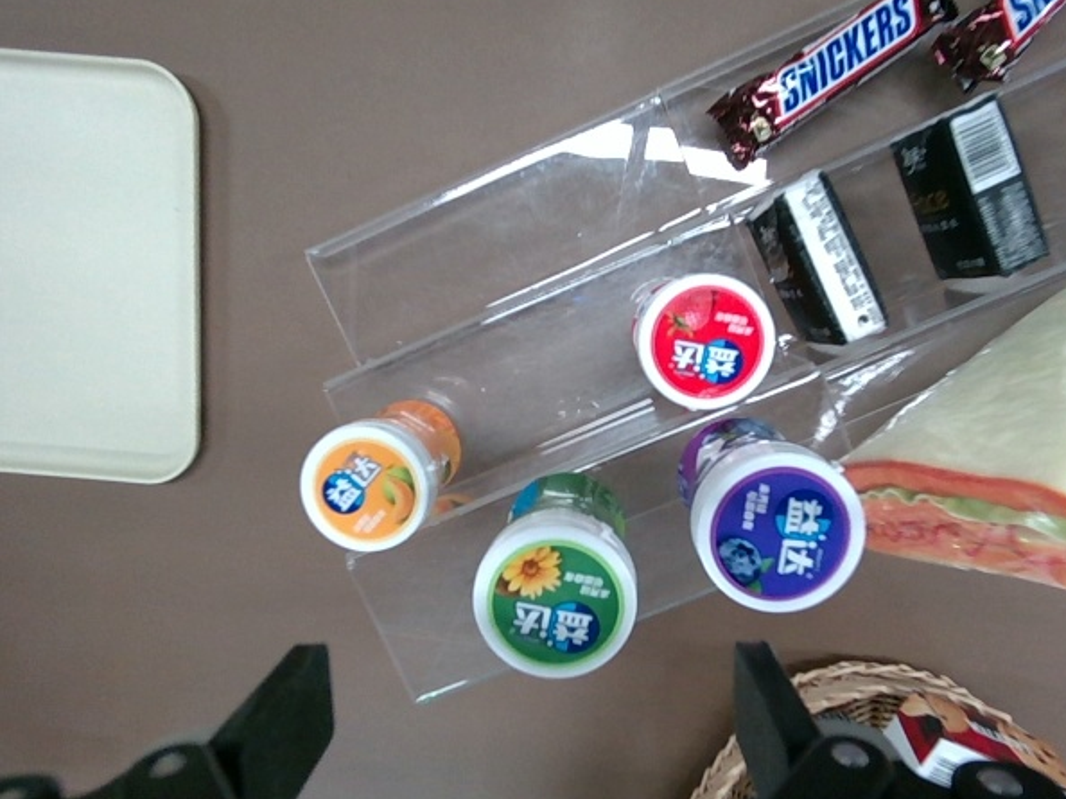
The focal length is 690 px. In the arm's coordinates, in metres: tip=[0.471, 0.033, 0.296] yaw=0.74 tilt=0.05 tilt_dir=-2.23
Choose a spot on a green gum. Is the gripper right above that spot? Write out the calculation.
Green gum: at (555, 598)
Where the gripper would land: (563, 544)
Offset right in the picture: about -0.003 m
Offset up in the picture: about -0.019 m
Picture right, in the arm's axes = (cos(yaw), sin(yaw)) = (cos(0.74), sin(0.74)) = (0.738, 0.674)
Picture up, in the arm's axes = (-sin(yaw), cos(yaw)) = (-0.674, 0.738)
Move = offset right * picture right + offset up * picture up = -0.003 * (0.738, 0.674) + (-0.019) * (-0.674, 0.738) = (0.011, -0.016) m
Target = tip + move = (0.471, 0.033) + (0.011, -0.016) = (0.482, 0.017) m
Length of the move = sqrt(0.011^2 + (-0.016)^2) = 0.019 m
Lined up (within 0.02 m)? 0.019 < 0.02, so yes
